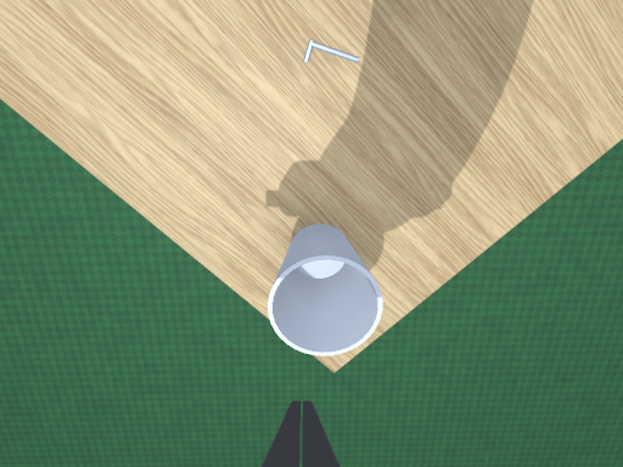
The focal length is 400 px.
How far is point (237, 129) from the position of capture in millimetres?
314

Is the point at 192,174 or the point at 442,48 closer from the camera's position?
the point at 442,48

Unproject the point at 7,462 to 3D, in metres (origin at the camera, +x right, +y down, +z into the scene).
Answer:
(-1.227, 0.927, 1.627)

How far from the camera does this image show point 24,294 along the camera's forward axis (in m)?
1.365

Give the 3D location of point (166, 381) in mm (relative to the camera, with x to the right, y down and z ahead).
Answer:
(-543, 552, 1503)

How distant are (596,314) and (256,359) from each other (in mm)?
1238

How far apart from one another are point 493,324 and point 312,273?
130.6 centimetres

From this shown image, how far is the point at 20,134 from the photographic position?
1182 mm

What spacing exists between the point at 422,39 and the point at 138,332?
1418mm

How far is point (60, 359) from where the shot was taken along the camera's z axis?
1.459 metres

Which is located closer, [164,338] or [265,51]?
[265,51]

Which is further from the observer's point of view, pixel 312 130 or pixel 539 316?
pixel 539 316

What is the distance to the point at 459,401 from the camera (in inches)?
61.74

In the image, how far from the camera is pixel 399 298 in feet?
1.213

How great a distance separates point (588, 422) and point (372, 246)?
1.816m

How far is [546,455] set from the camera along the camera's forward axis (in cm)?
167.8

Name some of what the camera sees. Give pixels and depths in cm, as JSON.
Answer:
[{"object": "cup", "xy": [324, 294], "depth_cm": 33.4}, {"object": "hex key", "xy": [327, 50], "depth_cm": 29.2}]

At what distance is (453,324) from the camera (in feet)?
4.735
